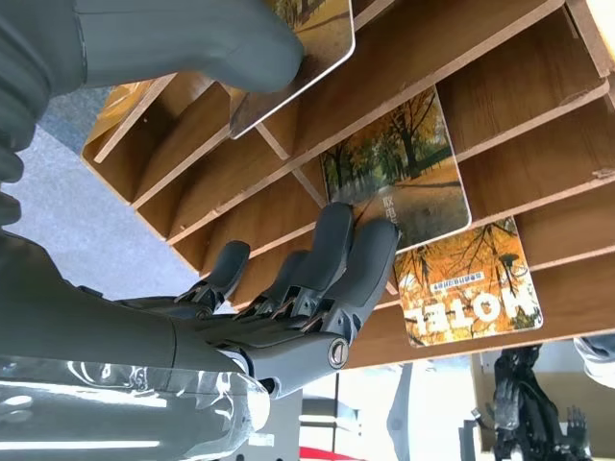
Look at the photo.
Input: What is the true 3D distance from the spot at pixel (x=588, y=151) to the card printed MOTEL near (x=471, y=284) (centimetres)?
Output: They're about 5.7cm apart.
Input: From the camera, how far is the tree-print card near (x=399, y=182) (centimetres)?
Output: It's 14.0cm away.
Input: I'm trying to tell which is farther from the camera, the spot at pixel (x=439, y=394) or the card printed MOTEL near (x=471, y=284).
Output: The spot at pixel (x=439, y=394) is further.
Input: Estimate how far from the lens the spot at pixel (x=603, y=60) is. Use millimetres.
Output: That's 99mm.
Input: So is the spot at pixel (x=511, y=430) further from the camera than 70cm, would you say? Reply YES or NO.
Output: YES.
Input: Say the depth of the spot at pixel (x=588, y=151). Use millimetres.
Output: That's 121mm.
